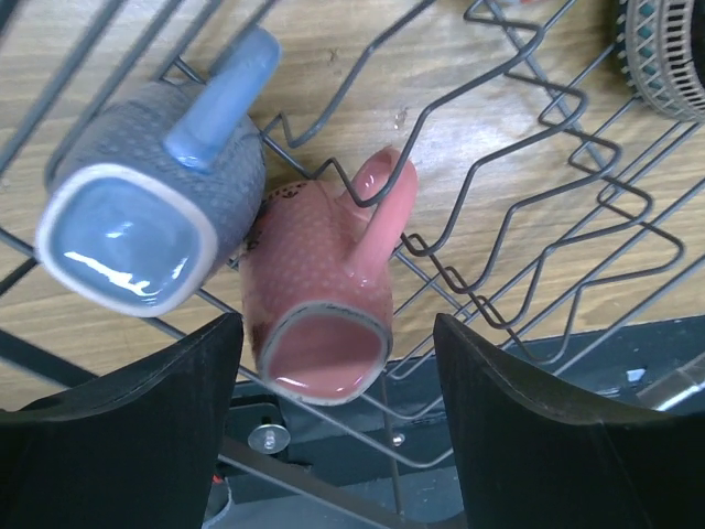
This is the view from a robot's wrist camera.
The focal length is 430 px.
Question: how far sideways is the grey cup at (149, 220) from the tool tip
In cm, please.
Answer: Left 4.9 centimetres.

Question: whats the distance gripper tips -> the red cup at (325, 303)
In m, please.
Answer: 0.014 metres.

